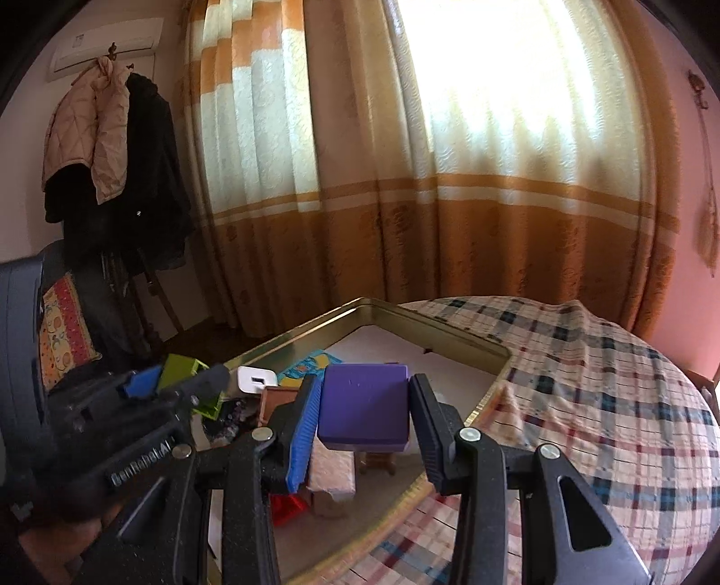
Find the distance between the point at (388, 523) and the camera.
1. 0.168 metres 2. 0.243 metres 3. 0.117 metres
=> 3.
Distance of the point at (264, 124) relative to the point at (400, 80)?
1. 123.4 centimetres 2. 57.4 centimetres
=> 2.
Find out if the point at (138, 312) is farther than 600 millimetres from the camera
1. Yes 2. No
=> 1.
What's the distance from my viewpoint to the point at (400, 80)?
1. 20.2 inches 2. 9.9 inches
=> 1.
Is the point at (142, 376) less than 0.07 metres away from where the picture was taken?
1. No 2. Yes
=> 1.
